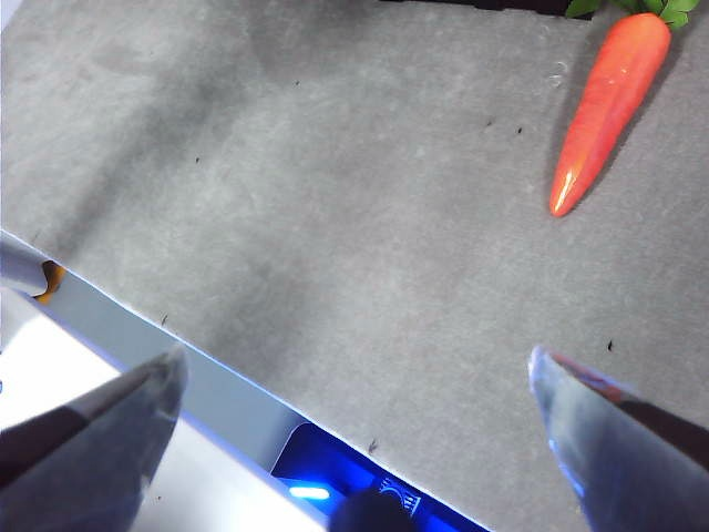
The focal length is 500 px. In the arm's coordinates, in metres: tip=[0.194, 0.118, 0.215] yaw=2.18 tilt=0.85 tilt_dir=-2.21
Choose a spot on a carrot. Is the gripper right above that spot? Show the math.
Carrot: at (634, 50)
Going straight down, the gripper lands at: (471, 435)
Offset right in the picture: about 0.127 m
Offset up in the picture: about 0.222 m
Picture right, in the arm's axes = (cos(yaw), sin(yaw)) = (cos(2.18), sin(2.18)) = (-0.572, 0.820)
Picture up, in the arm's axes = (-sin(yaw), cos(yaw)) = (-0.820, -0.572)
Move = offset right * picture right + offset up * picture up = 0.127 * (-0.572, 0.820) + 0.222 * (-0.820, -0.572) = (-0.255, -0.023) m
New position = tip + move = (0.194, 0.118) + (-0.255, -0.023) = (-0.061, 0.095) m
Length of the move = sqrt((-0.255)^2 + (-0.023)^2) = 0.256 m
Lined up (within 0.02 m)? 0.256 >= 0.02, so no
